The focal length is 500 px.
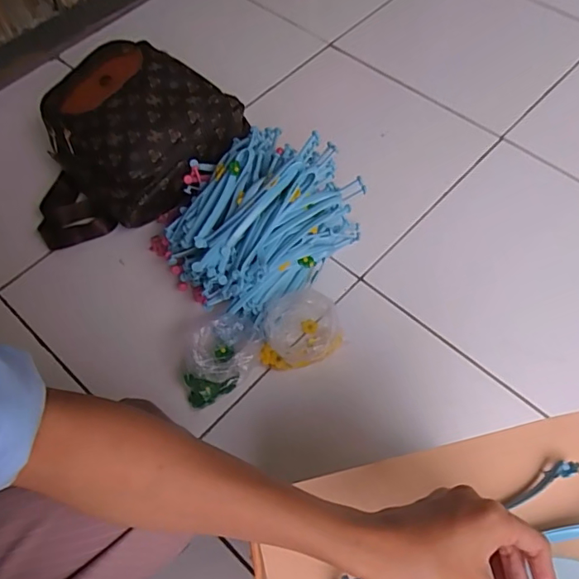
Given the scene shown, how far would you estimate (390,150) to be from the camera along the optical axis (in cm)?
90.2

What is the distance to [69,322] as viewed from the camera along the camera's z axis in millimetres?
755

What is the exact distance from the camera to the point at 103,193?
0.723 m

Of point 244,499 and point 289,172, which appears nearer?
point 244,499

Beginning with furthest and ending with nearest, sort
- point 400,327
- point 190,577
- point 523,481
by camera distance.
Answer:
1. point 400,327
2. point 190,577
3. point 523,481

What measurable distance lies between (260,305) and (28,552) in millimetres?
426

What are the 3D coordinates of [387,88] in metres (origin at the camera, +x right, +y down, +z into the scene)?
(0.184, -0.380, 0.983)

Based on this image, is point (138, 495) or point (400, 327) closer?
point (138, 495)

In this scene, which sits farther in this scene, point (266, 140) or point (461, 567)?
point (266, 140)

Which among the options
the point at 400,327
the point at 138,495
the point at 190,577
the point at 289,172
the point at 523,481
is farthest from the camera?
the point at 400,327

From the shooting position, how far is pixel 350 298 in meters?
0.746

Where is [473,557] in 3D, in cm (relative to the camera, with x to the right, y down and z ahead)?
(10.5, 15.4, 27.9)

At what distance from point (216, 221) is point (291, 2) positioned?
2.148 feet

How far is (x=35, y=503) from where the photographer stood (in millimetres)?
312

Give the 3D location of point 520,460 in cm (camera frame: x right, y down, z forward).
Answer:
(17.9, 13.4, 38.8)

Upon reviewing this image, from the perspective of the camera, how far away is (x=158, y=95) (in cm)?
72.8

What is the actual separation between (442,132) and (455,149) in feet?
0.144

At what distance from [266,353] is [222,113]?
14.16 inches

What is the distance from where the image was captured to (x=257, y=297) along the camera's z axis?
68.0 centimetres

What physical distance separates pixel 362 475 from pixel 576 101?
1.093 meters

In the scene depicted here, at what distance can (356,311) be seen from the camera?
736mm

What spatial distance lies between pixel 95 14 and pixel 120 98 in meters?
0.380

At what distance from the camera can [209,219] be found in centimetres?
65.7
